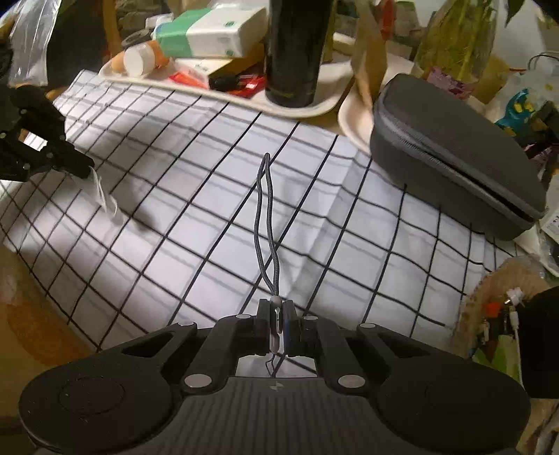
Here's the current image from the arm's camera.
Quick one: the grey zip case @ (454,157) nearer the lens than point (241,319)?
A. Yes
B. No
B.
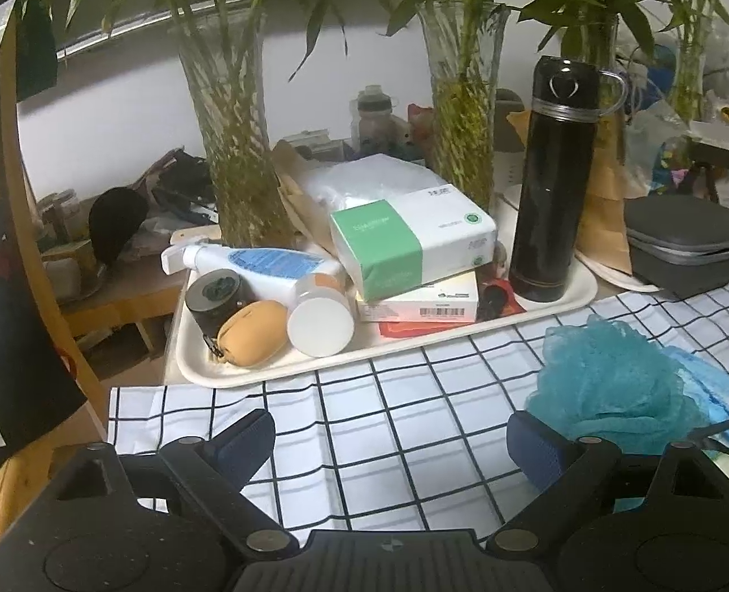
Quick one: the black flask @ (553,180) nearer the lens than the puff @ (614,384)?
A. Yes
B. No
B.
